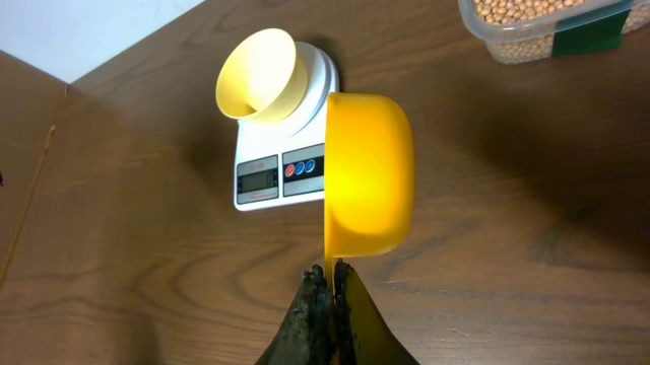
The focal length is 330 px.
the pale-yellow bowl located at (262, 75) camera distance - 0.427 m
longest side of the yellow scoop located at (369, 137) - 0.052 m
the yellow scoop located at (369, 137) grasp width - 0.027 m
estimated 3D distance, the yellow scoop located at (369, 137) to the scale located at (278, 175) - 0.311 m
